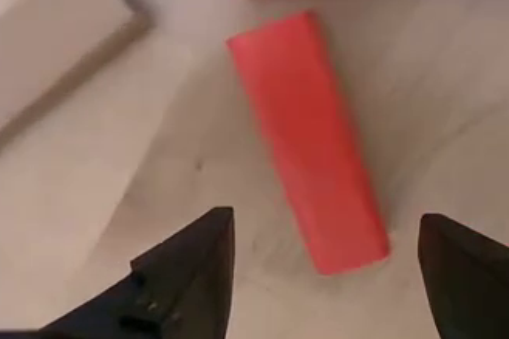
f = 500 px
Treating the picture as a map oriented with north at the top, which is further south: the red block at (310, 143) or the tan block at (16, 56)?
The red block
Trimming the picture strip by strip from its bottom, does the red block at (310, 143) survive longer than the tan block at (16, 56)?
No
Would the left-right distance between the tan block at (16, 56) and the red block at (310, 143) start shrinking if the tan block at (16, 56) rolled toward the right of the picture?
Yes
If the arm on the image's left takes whichever of the two is further left, which does it take, the red block at (310, 143) or the tan block at (16, 56)?
The tan block
